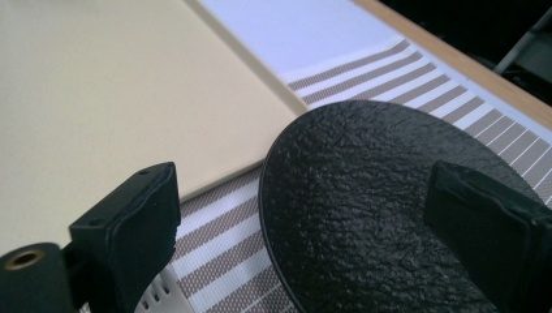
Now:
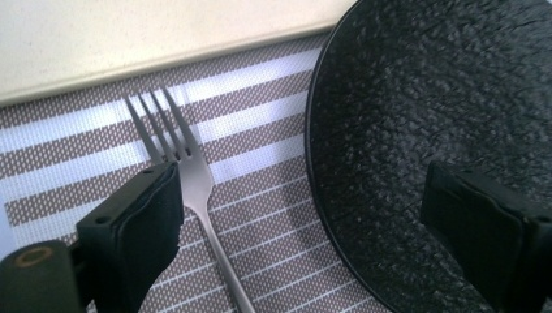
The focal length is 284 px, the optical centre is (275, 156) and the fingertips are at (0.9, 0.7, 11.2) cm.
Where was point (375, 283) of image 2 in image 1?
out of view
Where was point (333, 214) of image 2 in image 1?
[312, 305]
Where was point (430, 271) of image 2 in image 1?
out of view
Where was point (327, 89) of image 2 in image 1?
[273, 201]
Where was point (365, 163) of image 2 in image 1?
[327, 252]
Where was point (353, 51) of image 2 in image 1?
[285, 170]
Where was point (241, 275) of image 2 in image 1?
out of view
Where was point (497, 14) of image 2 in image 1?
[379, 121]
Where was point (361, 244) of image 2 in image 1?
out of view
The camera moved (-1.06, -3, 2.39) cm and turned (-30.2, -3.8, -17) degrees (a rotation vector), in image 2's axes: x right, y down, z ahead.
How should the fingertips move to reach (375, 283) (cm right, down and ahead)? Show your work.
Match in image 1: out of view, so can't triangulate
Depth by eye ≈ 14.0 cm
Right of the camera = (x - centre x) · depth / focal length = (375 - 275) · 14.0 / 284 = 4.9 cm
Down from the camera = (y - centre y) · depth / focal length = (283 - 156) · 14.0 / 284 = 6.3 cm
Offset = (right, down, depth) - fingertips = (4.9, 6.3, 14.0) - (0.9, 0.7, 11.2) = (4.0, 5.6, 2.8) cm
Would the fingertips close on that exact spot? no
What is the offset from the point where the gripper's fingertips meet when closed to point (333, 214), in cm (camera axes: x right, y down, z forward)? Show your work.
Match in image 1: (312, 305)
Lens distortion: small
With the camera's turn undone = (312, 305) rotated by (30.2, 3.8, 17) degrees = (306, 152)
Disparity in y = 152 - 214 = -62 px
Pixels from centre = 152 - 156 = -4 px
Depth = (focal length · move down - pixels from centre · move ahead) / disparity = (284 · (-3) - (-4) · 2.39) / (-62) = (-852 - (-9.56)) / (-62) = -842.44 / (-62) = 13.6 cm
Right of the camera = (x - centre x) · depth / focal length = (333 - 275) · 13.6 / 284 = 2.8 cm
Down from the camera = (y - centre y) · depth / focal length = (214 - 156) · 13.6 / 284 = 2.8 cm
Offset = (right, down, depth) - fingertips = (2.8, 2.8, 13.6) - (0.9, 0.7, 11.2) = (1.9, 2.1, 2.4) cm
Would the fingertips close on that exact spot? no
